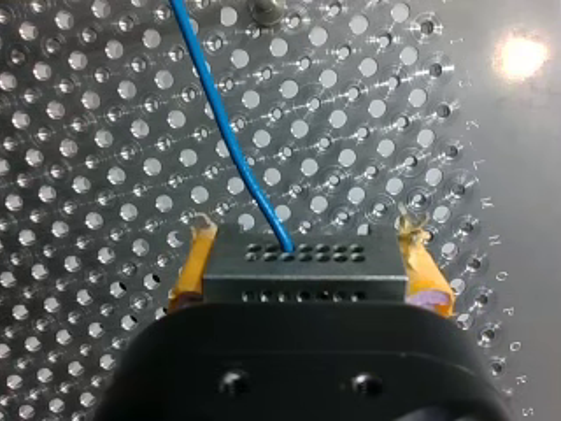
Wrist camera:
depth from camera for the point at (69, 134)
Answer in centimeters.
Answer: 28.4 centimetres
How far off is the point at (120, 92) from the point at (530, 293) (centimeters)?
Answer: 23.5 centimetres
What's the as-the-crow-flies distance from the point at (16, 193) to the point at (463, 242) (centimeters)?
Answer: 24.1 centimetres
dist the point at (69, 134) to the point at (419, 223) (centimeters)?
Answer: 18.9 centimetres
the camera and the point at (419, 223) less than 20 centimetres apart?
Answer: nope
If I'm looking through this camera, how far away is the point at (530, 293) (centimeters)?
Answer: 26.6 centimetres
